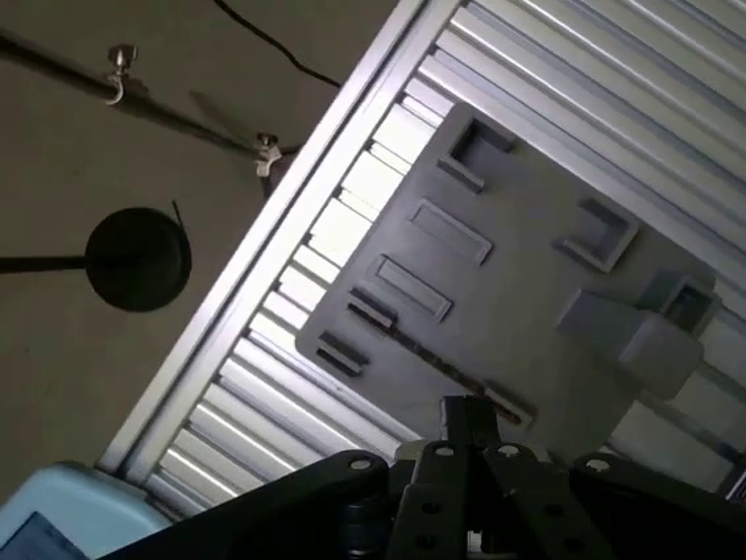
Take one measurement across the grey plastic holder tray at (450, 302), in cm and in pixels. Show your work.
Real size ≈ 21.4 cm
Opposite edges: (376, 222), (634, 398)
Size in pixels = sqrt((634 - 376)^2 + (398 - 222)^2) = 312 px
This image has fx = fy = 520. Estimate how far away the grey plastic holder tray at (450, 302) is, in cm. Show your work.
Distance from the camera = focal length * real size / size in pixels = 520 * 21.4 / 312 = 35.7 cm
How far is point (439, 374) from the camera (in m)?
0.356
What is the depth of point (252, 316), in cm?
36.8
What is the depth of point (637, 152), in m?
0.357
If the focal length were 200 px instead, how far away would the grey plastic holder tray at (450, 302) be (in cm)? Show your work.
Distance from the camera = focal length * real size / size in pixels = 200 * 21.4 / 312 = 13.7 cm
